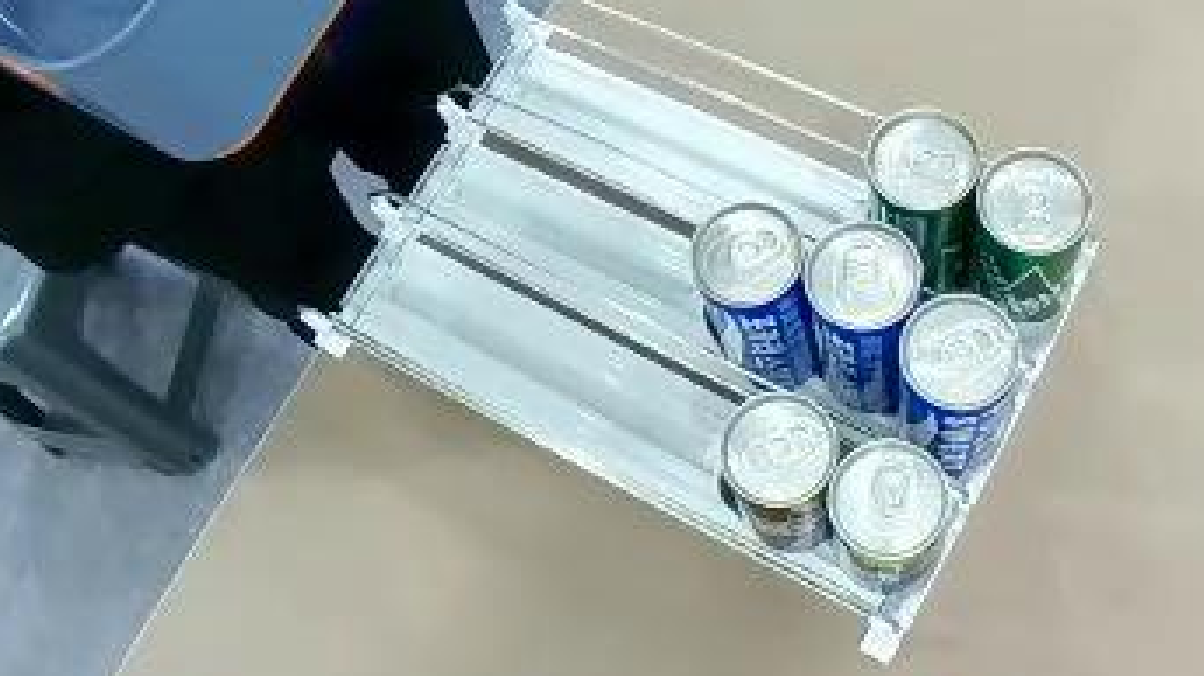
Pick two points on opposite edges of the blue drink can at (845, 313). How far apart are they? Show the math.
Actual size ~ 3.9 cm
Endpoints: (814, 309), (904, 323)
Size in the image = sqrt((904 - 814)**2 + (323 - 309)**2) = 91 px
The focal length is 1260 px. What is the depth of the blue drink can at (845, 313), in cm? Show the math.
Depth = focal length * actual size / size in the image = 1260 * 3.9 / 91 = 54.0 cm
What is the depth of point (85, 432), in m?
1.743
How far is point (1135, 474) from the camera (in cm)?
61.4
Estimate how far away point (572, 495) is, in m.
0.682
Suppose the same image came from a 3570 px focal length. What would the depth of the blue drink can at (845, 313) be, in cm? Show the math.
Depth = focal length * actual size / size in the image = 3570 * 3.9 / 91 = 153.0 cm
